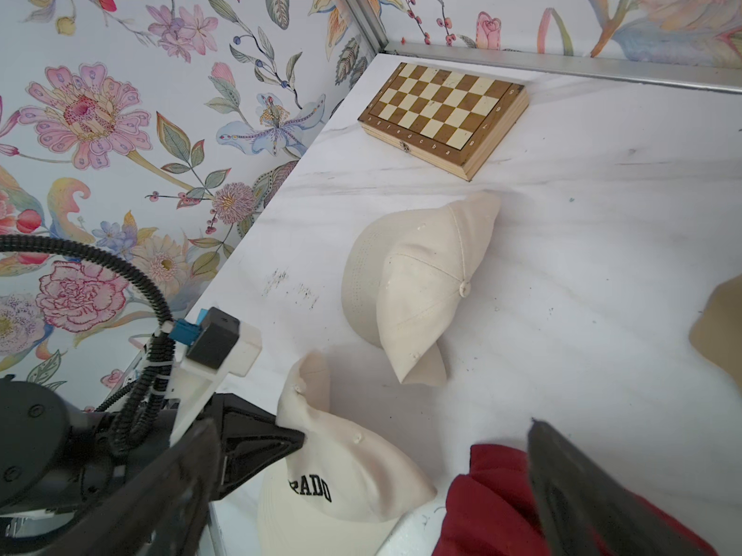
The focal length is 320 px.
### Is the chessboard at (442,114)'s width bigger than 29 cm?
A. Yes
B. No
B

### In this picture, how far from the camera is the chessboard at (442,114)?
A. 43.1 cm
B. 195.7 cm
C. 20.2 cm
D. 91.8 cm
A

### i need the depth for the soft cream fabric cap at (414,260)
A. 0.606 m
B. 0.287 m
B

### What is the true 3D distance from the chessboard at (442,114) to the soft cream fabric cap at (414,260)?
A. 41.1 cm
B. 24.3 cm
B

